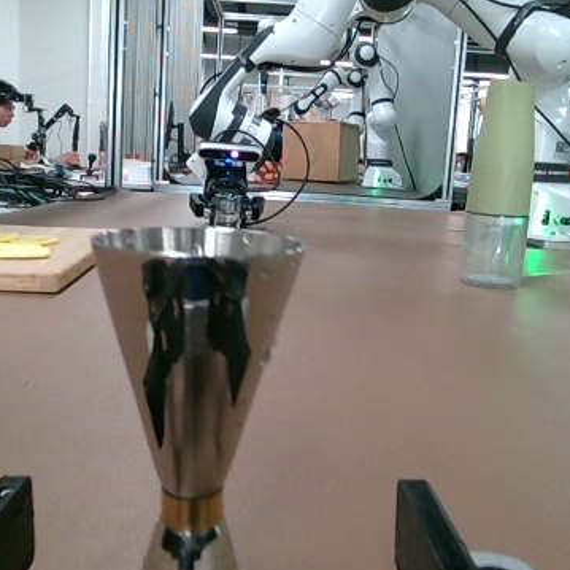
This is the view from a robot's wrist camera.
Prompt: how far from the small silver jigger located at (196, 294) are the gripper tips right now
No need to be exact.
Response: about 3 in

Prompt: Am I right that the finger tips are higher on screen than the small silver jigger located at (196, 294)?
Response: no

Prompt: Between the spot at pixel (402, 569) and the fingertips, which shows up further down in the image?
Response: the spot at pixel (402, 569)

